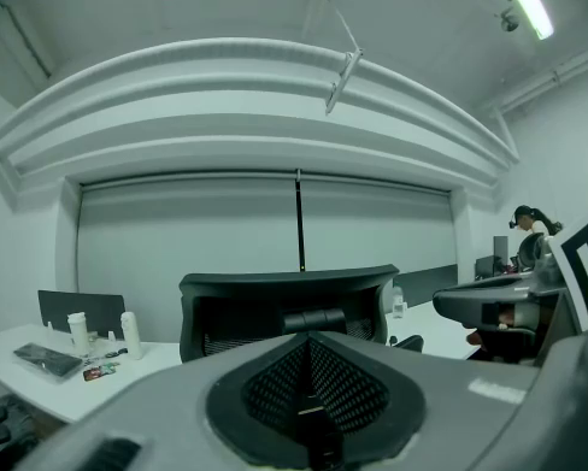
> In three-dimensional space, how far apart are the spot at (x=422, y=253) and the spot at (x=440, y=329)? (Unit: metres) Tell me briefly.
About 0.94 m, straight-line.
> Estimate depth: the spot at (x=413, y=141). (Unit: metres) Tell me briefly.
I'd say 1.19 m.
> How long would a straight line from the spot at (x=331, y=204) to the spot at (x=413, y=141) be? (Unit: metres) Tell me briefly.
Somewhere around 0.84 m.
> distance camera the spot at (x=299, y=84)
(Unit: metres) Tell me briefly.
Maybe 0.77 m.
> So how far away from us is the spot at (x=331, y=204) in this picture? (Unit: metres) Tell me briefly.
I'd say 1.32 m.
